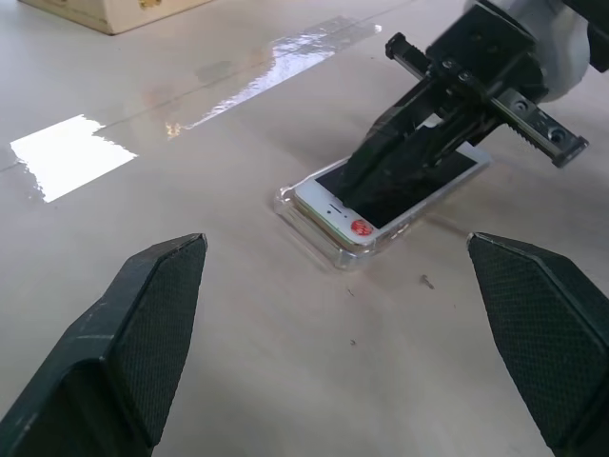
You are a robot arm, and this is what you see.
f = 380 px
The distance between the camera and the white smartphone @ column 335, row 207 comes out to 196 millimeters.
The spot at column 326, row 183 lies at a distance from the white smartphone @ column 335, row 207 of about 17 millimeters.
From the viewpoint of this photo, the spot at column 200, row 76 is 293 millimeters away.
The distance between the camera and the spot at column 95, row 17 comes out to 317 millimeters.
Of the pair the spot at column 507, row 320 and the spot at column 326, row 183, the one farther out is the spot at column 326, row 183.
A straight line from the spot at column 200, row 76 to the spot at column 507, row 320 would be 284 millimeters long.
